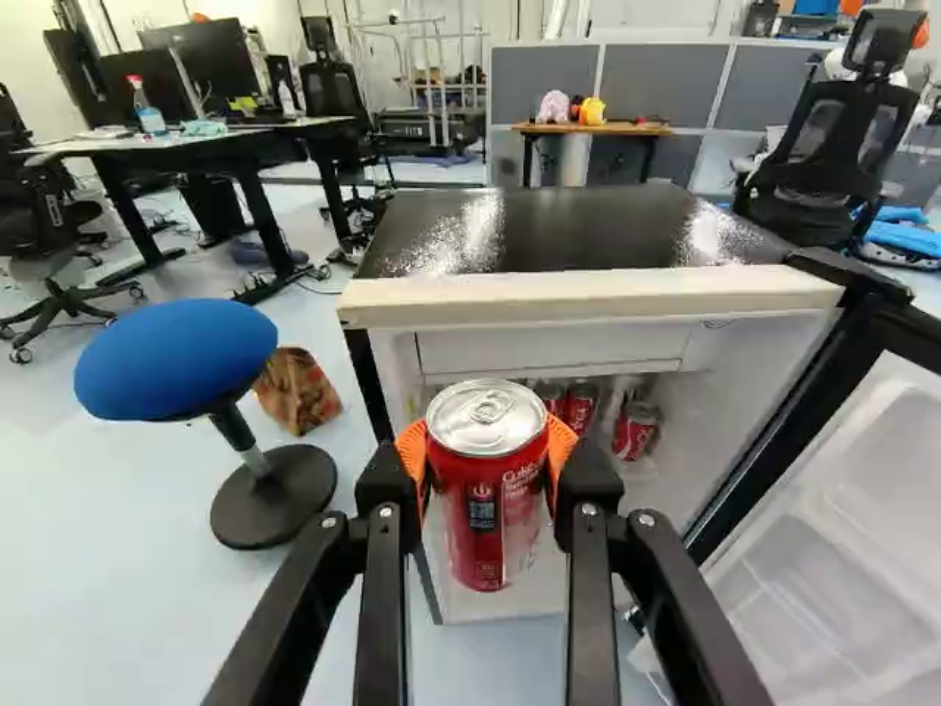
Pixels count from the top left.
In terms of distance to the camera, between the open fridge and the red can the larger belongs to the open fridge.
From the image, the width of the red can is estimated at 4.7 centimetres.
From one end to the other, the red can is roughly 11.5 centimetres.
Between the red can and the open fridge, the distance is 34.4 centimetres.
